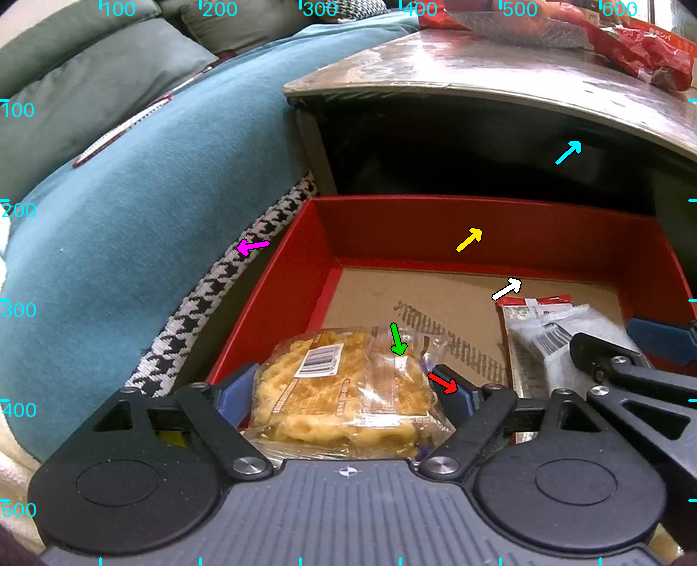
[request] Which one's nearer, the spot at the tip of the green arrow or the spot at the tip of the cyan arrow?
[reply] the spot at the tip of the green arrow
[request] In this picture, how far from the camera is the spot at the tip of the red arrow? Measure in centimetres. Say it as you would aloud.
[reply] eleven centimetres
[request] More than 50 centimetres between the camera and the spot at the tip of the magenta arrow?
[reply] no
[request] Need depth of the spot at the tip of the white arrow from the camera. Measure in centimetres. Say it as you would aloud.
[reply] twenty-three centimetres
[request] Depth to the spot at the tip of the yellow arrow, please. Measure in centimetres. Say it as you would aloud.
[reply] twenty-two centimetres
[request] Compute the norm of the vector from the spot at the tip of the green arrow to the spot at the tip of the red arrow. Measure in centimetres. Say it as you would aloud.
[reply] three centimetres
